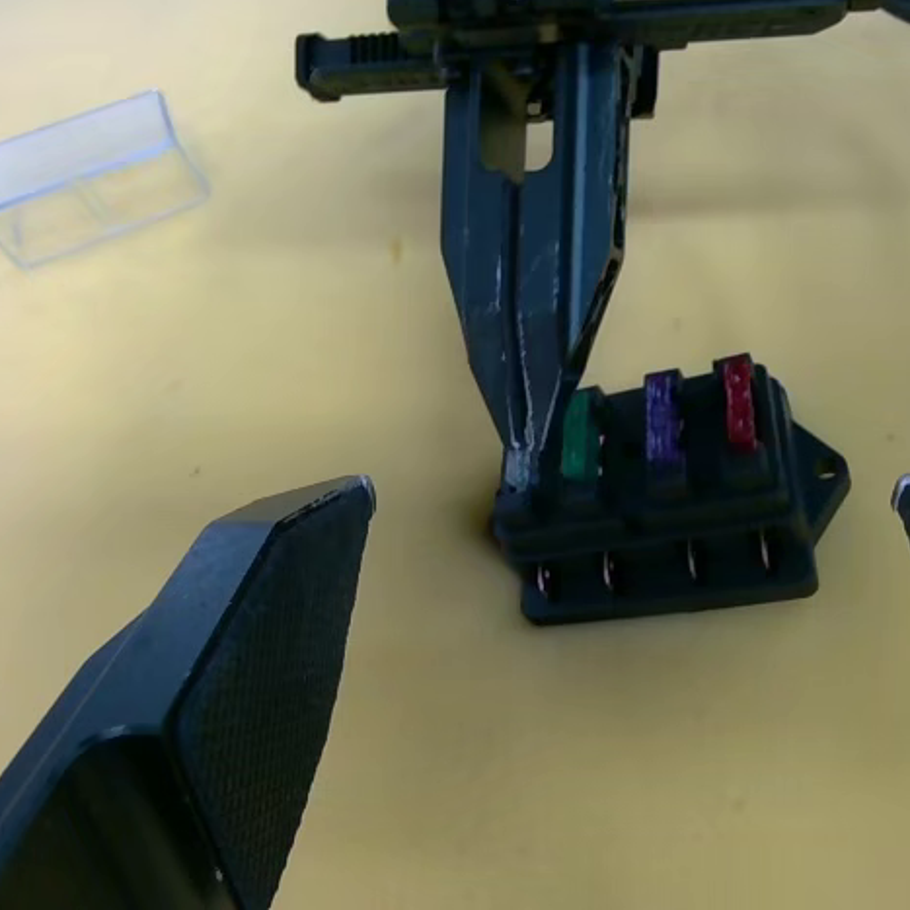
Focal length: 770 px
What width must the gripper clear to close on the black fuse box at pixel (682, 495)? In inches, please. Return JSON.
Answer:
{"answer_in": 1.9}
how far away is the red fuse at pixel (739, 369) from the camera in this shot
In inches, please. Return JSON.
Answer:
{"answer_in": 5.8}
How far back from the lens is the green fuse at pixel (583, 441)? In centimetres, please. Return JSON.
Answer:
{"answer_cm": 15.1}
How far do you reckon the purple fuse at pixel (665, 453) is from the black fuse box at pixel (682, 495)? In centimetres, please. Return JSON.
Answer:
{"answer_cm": 0.9}
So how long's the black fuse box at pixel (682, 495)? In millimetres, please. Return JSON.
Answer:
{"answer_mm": 79}
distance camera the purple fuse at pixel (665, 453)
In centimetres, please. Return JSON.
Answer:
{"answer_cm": 14.4}
